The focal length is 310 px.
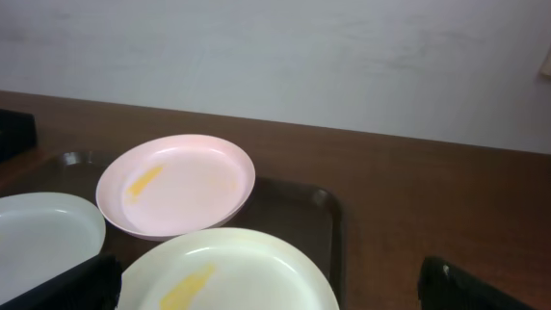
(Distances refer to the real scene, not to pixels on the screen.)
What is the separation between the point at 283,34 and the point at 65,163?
41.0 cm

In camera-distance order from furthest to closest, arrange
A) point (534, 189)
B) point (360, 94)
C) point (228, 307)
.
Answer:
point (360, 94) > point (534, 189) > point (228, 307)

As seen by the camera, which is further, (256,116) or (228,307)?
(256,116)

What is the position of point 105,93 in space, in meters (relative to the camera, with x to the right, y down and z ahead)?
(-0.370, -0.133, 0.668)

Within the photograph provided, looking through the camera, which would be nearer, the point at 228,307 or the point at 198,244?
the point at 228,307

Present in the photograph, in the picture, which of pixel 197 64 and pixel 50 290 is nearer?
pixel 50 290

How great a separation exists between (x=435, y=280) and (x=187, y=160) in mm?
389

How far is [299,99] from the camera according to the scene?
61.2 centimetres

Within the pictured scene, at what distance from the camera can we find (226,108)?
64.2 centimetres

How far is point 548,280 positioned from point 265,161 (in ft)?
1.189

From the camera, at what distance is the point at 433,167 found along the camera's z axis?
0.517 metres

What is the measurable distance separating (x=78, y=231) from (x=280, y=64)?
1.386ft

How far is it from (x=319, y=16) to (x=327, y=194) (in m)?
0.316

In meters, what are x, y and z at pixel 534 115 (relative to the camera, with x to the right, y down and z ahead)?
(0.461, -0.071, 0.563)

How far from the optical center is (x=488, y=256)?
346 millimetres

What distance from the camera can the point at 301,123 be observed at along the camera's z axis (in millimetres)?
635

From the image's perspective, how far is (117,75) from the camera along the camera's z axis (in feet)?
2.111

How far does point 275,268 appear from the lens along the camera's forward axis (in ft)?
0.982

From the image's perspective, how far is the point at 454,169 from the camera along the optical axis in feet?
1.691

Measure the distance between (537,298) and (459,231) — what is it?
9.4cm

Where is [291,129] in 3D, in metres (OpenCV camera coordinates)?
(0.031, -0.050, 0.612)

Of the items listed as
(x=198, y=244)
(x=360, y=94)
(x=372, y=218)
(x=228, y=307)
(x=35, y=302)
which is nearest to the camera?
(x=35, y=302)

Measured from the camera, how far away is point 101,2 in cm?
58.0
